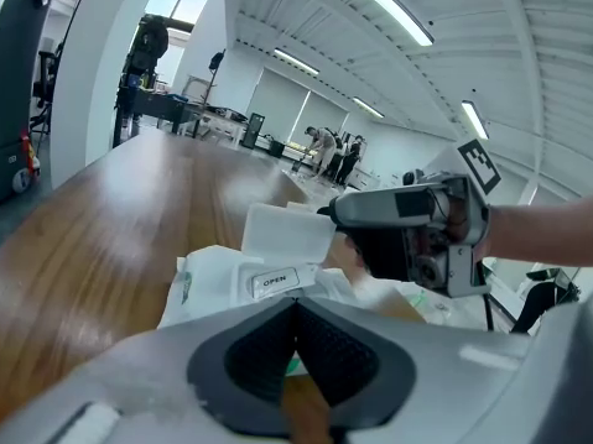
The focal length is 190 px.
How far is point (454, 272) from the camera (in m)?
0.128
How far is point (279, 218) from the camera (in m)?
0.147
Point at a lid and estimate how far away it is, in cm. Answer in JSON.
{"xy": [279, 234], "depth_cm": 15.0}
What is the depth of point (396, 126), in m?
4.776
